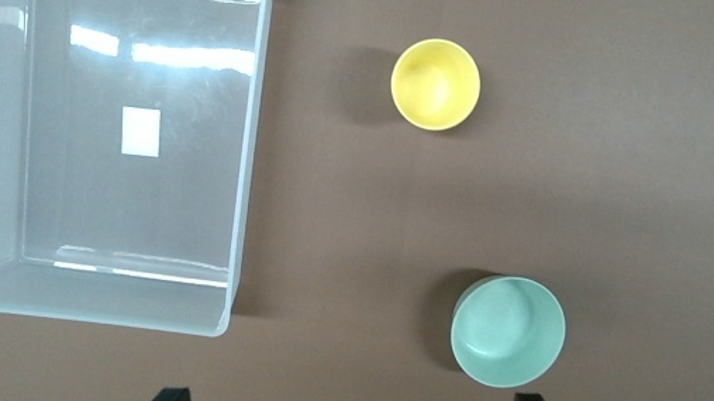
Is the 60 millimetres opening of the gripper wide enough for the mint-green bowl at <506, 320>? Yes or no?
no
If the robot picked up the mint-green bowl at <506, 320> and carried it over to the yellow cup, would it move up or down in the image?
up
